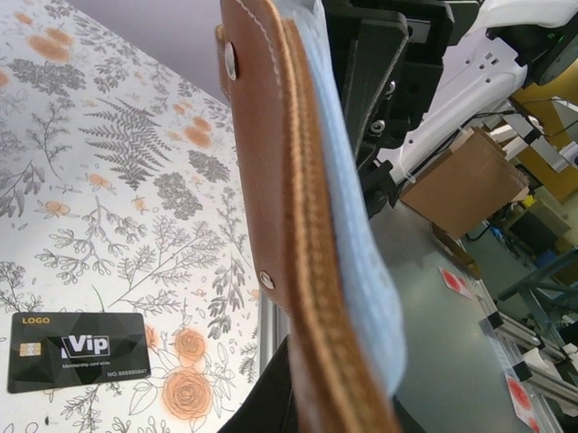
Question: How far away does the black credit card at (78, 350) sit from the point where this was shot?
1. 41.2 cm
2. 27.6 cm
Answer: 2. 27.6 cm

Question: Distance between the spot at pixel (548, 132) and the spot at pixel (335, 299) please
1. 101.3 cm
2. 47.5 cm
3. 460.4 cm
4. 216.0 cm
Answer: 1. 101.3 cm

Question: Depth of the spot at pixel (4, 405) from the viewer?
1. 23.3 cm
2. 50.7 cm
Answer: 1. 23.3 cm

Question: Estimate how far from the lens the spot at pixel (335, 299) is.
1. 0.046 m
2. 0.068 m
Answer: 2. 0.068 m

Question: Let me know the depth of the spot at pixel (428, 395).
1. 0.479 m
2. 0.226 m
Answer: 1. 0.479 m

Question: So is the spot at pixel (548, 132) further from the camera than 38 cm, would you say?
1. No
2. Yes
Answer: 2. Yes

